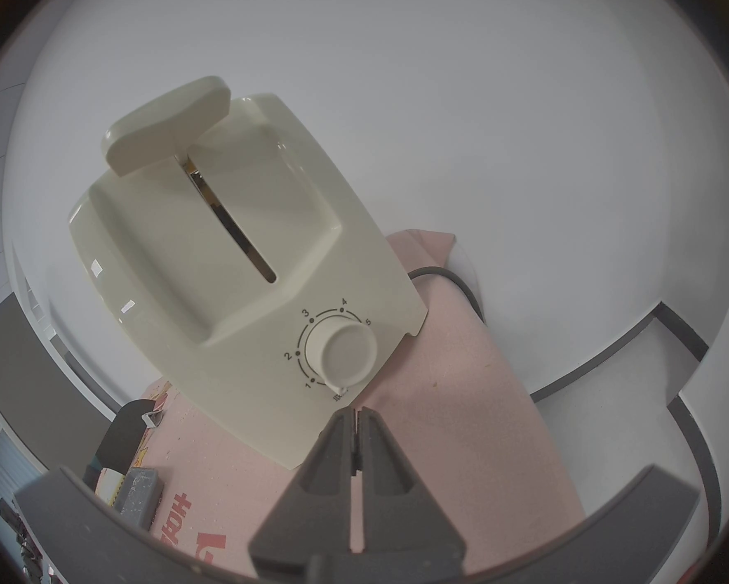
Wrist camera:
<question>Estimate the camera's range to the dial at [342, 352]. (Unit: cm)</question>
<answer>8.4 centimetres</answer>
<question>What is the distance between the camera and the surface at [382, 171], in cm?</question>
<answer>29.1 centimetres</answer>
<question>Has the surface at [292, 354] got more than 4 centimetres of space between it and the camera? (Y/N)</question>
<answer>Y</answer>
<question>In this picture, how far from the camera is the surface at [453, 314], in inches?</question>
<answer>5.2 inches</answer>
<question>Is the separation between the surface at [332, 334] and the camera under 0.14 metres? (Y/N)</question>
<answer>Y</answer>
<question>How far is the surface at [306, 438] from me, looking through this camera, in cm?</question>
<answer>8.9 centimetres</answer>
